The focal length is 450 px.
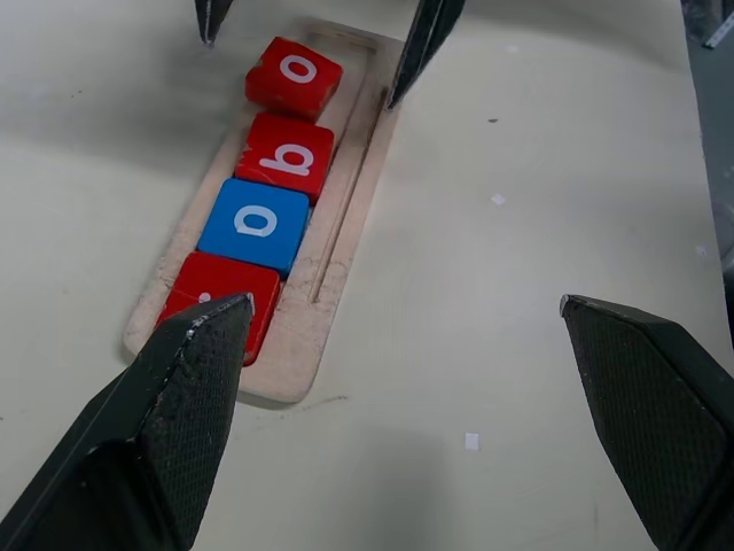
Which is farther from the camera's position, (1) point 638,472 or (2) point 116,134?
(2) point 116,134

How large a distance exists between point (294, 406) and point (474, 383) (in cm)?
5.8

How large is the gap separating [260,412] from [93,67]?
161 mm

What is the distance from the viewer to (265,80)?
176 millimetres

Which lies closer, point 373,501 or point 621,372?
point 621,372

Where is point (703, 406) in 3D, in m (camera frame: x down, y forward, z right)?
(0.017, 0.060, 0.046)

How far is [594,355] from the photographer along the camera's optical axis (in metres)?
0.088

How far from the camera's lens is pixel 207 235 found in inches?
5.90

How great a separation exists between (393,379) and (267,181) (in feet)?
0.267

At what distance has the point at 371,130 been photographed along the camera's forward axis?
18.5 cm

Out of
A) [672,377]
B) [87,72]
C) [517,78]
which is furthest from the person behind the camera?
[517,78]

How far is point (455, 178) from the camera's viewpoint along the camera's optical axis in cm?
18.2

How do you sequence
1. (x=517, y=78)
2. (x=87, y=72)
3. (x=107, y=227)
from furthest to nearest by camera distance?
(x=517, y=78) → (x=87, y=72) → (x=107, y=227)

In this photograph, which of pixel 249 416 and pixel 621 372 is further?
pixel 249 416

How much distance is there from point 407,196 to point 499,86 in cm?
8.1

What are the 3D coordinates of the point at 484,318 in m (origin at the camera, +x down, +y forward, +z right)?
(0.014, 0.157, 0.041)

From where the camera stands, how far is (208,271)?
0.145 meters

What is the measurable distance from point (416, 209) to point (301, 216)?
45mm

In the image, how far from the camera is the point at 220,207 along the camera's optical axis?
0.509 feet

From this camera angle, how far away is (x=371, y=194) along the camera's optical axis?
0.171 m

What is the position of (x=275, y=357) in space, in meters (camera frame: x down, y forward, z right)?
(0.025, 0.140, -0.028)

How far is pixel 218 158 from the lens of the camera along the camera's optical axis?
169 millimetres

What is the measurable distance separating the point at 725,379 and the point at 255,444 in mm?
111
